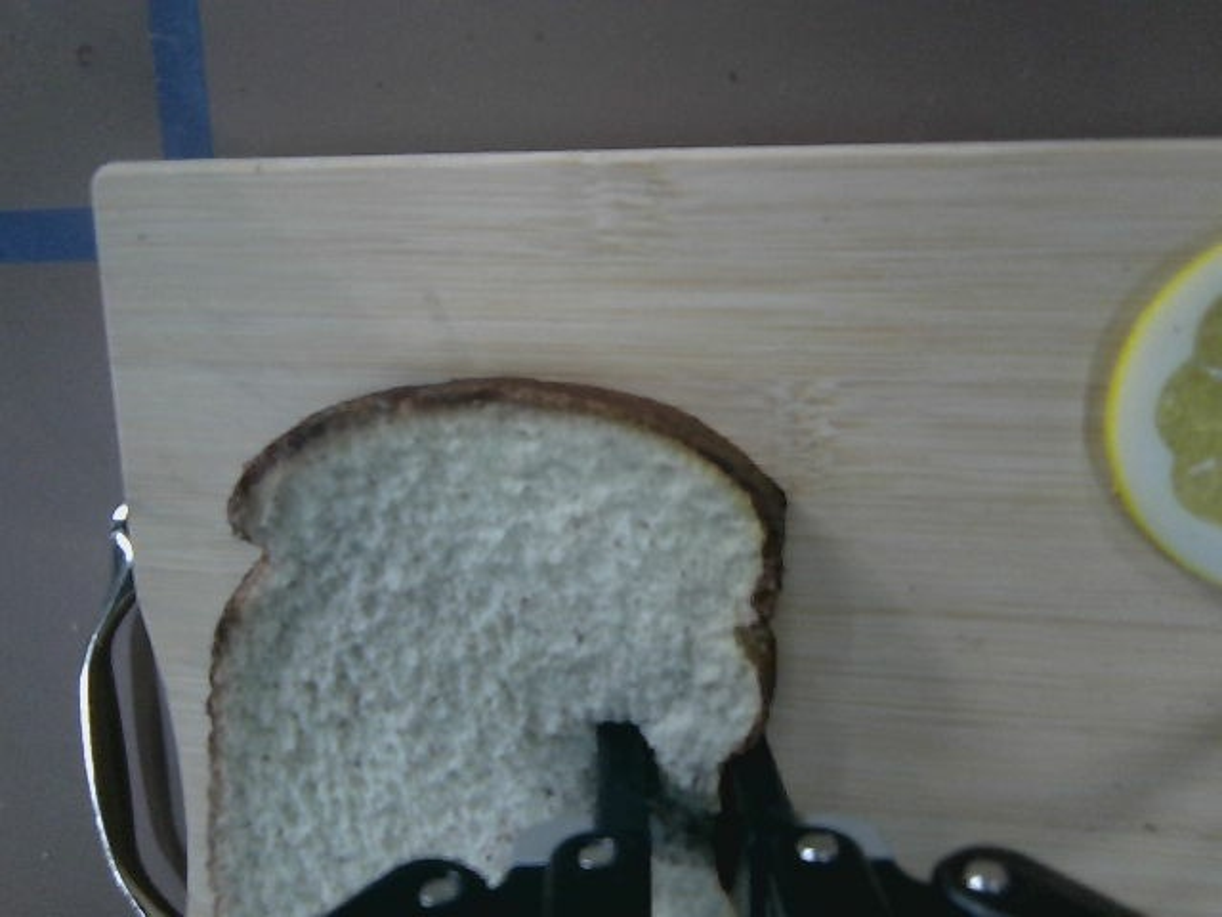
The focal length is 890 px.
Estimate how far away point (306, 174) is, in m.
0.148
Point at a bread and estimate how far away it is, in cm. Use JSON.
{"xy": [506, 564], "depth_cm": 14.1}
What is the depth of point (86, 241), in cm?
17.0
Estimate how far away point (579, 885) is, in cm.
10.8
